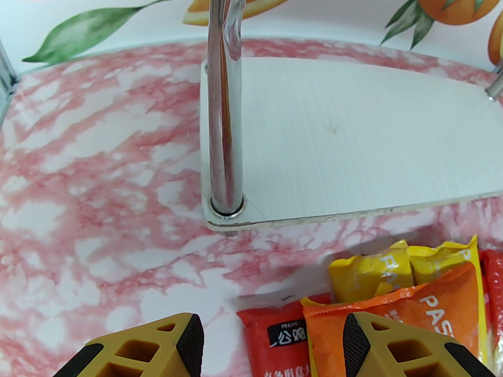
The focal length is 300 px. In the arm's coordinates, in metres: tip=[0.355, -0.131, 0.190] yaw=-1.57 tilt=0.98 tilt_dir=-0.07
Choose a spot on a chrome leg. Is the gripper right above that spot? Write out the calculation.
Chrome leg: at (225, 86)
Going straight down, the gripper lands at: (236, 325)
Error right in the image ~ -0.014 m
Error up in the image ~ 0.077 m
Image right, in the arm's axes = (cos(yaw), sin(yaw)) = (cos(-1.57), sin(-1.57)) = (0.001, -1.000)
Image up, in the arm's axes = (-sin(yaw), cos(yaw)) = (1.000, 0.001)
Move = error right * image right + error up * image up = -0.014 * (0.001, -1.000) + 0.077 * (1.000, 0.001) = (0.077, 0.014) m
Goal = tip + move = (0.355, -0.131) + (0.077, 0.014) = (0.432, -0.117) m
Distance to move = sqrt(0.077**2 + 0.014**2) = 0.078 m
Lined up (within 0.02 m)? 0.078 >= 0.02, so no
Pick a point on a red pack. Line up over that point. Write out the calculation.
Red pack: at (280, 371)
Going straight down, the gripper lands at: (236, 325)
Error right in the image ~ 0.035 m
Error up in the image ~ -0.043 m
Image right, in the arm's axes = (cos(yaw), sin(yaw)) = (cos(-1.57), sin(-1.57)) = (0.001, -1.000)
Image up, in the arm's axes = (-sin(yaw), cos(yaw)) = (1.000, 0.001)
Move = error right * image right + error up * image up = 0.035 * (0.001, -1.000) + (-0.043) * (1.000, 0.001) = (-0.043, -0.035) m
Goal = tip + move = (0.355, -0.131) + (-0.043, -0.035) = (0.312, -0.166) m
Distance to move = sqrt((-0.043)**2 + (-0.035)**2) = 0.055 m
Already lined up (within 0.02 m)? 0.055 >= 0.02, so no
